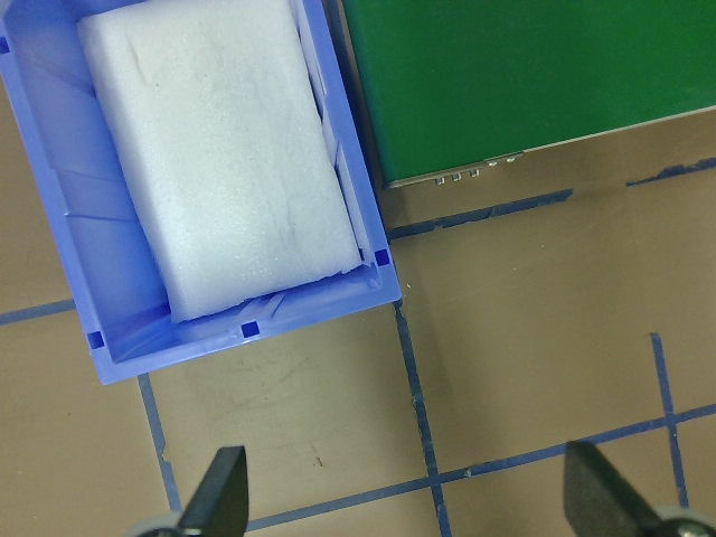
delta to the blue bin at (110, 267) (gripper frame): 187 millimetres to the left / 38 millimetres up / 205 millimetres forward.
